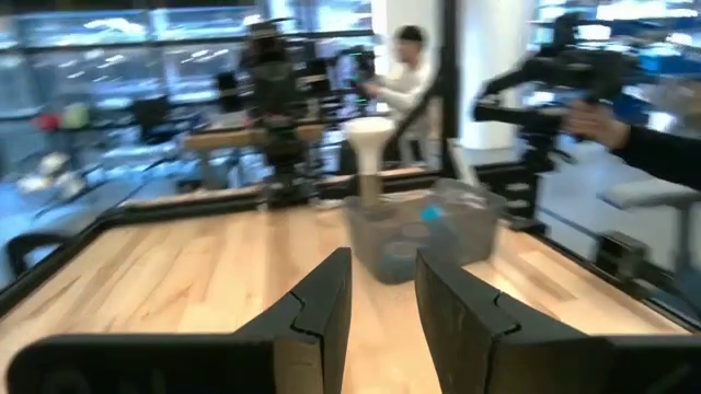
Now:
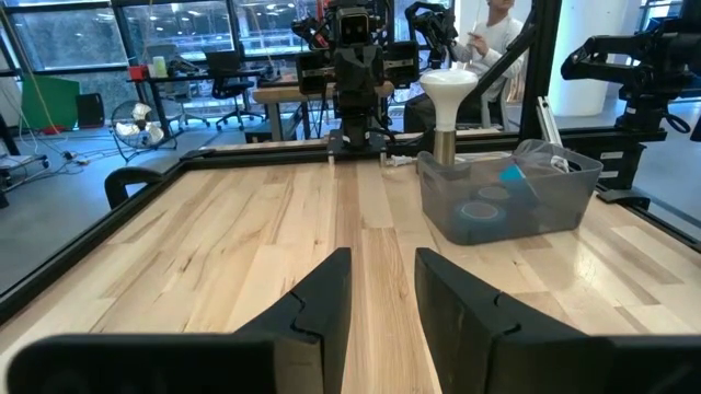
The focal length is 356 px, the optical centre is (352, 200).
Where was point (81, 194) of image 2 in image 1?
out of view
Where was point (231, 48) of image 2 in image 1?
[155, 95]
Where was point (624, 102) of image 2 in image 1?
[524, 140]
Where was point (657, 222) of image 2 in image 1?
[555, 245]
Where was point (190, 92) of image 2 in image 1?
[109, 141]
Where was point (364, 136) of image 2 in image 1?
[293, 183]
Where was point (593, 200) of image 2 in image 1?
[503, 230]
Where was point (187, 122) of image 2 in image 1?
[107, 173]
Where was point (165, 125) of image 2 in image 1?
[81, 177]
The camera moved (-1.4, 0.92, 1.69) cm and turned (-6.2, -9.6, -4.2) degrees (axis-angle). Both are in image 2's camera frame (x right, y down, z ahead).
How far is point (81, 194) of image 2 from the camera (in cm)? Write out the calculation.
In image 1: out of view, so can't triangulate
Depth ~ 304.0 cm
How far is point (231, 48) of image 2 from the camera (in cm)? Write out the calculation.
In image 1: (155, 95)
Lens distortion: small
Corrected for the turn = (155, 95) rotated by (6.2, 9.6, 4.2) degrees = (230, 49)
Disparity in x = 230 - 231 = -1 px, too small to triangulate
Depth ~ 403.4 cm
